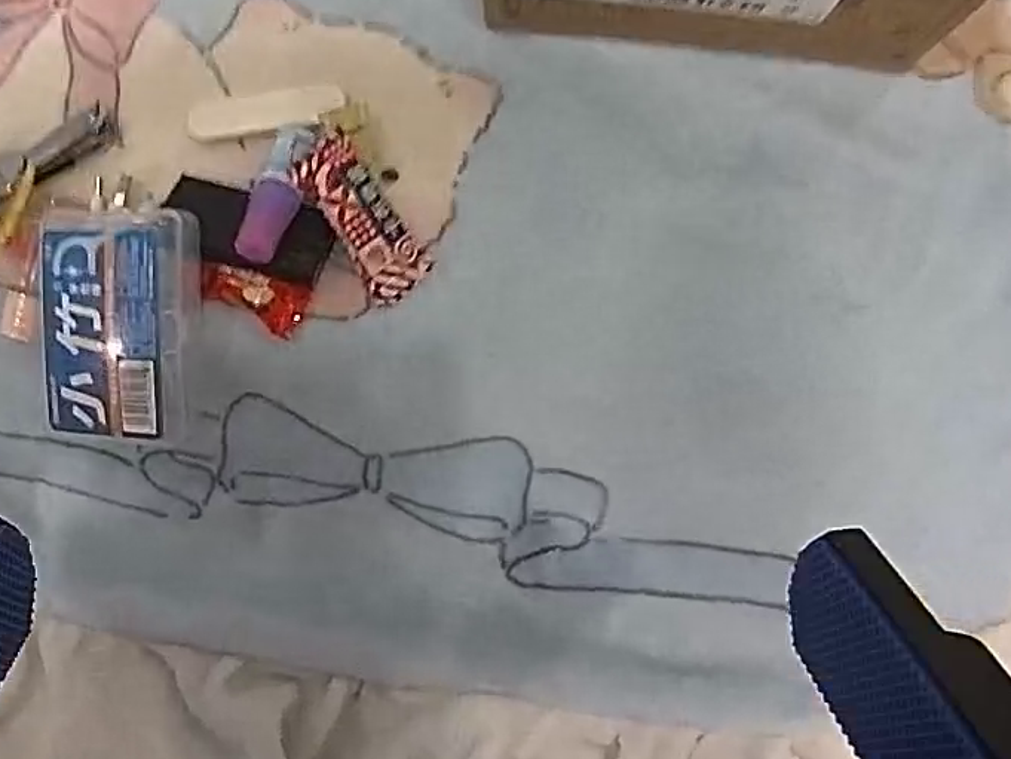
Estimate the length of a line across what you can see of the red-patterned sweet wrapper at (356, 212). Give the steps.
Real span ≈ 6.5 cm
Edge pixels: (312, 147), (410, 291)
Span in the image = sqrt((410 - 312)^2 + (291 - 147)^2) = 174 px
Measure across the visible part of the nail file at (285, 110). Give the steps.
Real span ≈ 6.6 cm
Edge pixels: (187, 125), (347, 101)
Span in the image = sqrt((347 - 187)^2 + (125 - 101)^2) = 162 px
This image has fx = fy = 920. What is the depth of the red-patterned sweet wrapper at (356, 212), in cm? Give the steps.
Distance from the camera = focal length * real span / span in the image = 920 * 6.5 / 174 = 34.4 cm
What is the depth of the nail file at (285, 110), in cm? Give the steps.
Distance from the camera = focal length * real span / span in the image = 920 * 6.6 / 162 = 37.5 cm
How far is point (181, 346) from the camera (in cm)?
32.3
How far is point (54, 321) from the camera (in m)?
0.314
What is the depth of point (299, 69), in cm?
37.0
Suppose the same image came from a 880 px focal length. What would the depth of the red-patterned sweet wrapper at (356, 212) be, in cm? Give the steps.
Distance from the camera = focal length * real span / span in the image = 880 * 6.5 / 174 = 32.9 cm
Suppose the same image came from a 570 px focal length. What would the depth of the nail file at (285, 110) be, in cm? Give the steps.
Distance from the camera = focal length * real span / span in the image = 570 * 6.6 / 162 = 23.2 cm
